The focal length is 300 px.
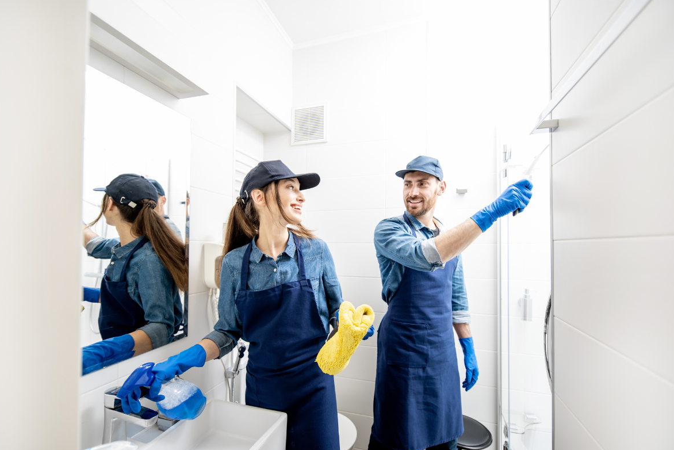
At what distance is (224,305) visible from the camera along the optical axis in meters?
1.11

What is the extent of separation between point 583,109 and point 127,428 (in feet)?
4.58

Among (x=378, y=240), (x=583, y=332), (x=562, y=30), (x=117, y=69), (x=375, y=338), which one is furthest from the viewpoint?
(x=375, y=338)

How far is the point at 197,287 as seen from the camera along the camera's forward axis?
46.7 inches

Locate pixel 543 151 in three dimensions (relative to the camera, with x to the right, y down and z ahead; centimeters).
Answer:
(61, -22, 89)

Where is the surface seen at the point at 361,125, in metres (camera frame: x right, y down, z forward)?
(0.15, -0.62, 1.89)

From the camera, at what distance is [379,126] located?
186cm

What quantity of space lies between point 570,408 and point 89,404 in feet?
3.84

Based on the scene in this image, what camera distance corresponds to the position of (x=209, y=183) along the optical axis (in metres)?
1.26

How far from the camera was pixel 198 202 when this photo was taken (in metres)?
1.20

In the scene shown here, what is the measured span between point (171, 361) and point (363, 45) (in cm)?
196

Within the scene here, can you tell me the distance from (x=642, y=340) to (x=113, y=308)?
1.14 metres

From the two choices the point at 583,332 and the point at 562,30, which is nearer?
the point at 583,332

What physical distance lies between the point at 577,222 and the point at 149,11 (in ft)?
4.41

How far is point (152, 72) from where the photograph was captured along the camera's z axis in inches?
37.8

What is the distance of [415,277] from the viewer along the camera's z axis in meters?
1.33

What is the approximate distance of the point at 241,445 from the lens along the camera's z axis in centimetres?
97

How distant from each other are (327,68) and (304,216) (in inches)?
38.8

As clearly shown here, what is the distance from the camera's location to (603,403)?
505 mm

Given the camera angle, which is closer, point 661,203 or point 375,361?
point 661,203

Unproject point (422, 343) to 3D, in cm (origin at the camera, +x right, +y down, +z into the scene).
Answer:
(37, 51, 129)

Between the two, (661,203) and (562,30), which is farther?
(562,30)

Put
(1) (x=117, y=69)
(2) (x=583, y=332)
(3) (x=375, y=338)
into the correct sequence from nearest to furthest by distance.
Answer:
(2) (x=583, y=332), (1) (x=117, y=69), (3) (x=375, y=338)
